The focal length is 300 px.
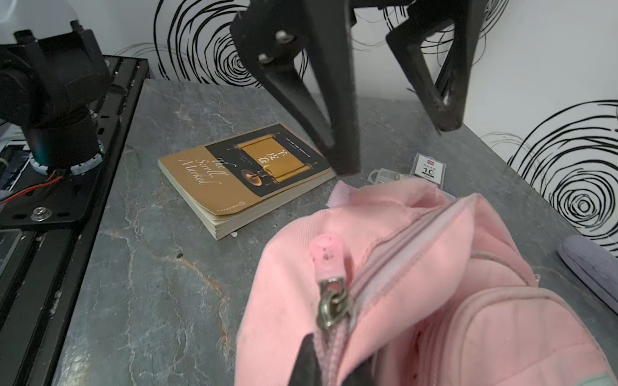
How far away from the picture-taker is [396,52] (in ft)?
0.66

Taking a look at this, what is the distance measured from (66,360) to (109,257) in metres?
0.09

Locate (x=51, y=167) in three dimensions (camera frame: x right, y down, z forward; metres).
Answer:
(-0.286, -0.028, 0.358)

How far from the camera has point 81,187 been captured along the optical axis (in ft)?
1.18

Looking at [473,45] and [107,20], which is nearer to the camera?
[473,45]

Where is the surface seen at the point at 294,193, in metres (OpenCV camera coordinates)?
(-0.019, 0.000, 0.420)

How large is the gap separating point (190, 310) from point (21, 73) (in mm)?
247

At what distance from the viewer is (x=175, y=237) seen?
34.8 cm

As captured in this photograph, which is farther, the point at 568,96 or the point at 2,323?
the point at 568,96

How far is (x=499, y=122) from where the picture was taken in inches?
27.04

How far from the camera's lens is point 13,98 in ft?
0.94

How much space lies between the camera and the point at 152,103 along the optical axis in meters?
0.52

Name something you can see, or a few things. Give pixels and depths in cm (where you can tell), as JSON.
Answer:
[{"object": "metal zip slider", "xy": [330, 308], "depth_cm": 9.1}, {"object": "large pink fabric backpack", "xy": [490, 327]}]

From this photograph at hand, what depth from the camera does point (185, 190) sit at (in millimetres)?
373

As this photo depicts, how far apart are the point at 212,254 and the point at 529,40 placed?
2.454 feet

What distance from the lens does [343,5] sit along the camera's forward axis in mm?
107

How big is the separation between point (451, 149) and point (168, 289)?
1.827ft

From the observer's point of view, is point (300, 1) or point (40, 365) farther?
point (40, 365)
